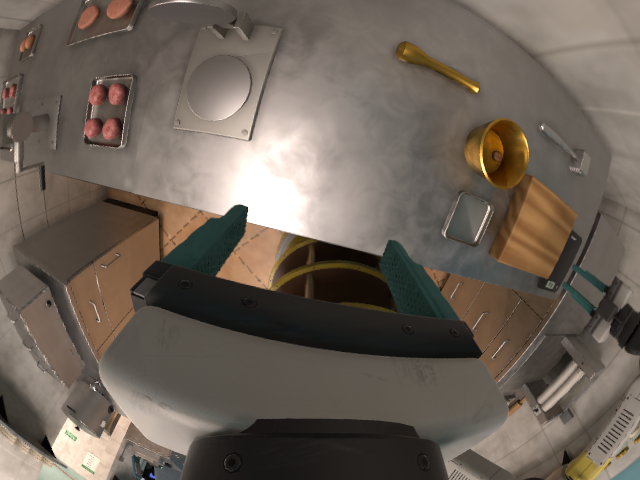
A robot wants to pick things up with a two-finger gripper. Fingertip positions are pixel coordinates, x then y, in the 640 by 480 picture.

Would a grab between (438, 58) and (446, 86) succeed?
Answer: Yes

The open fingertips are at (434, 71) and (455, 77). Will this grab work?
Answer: No

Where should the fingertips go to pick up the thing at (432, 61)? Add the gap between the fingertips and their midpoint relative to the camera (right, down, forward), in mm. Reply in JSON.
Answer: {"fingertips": [[433, 82], [438, 56]], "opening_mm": 61, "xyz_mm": [221, -324, 343]}

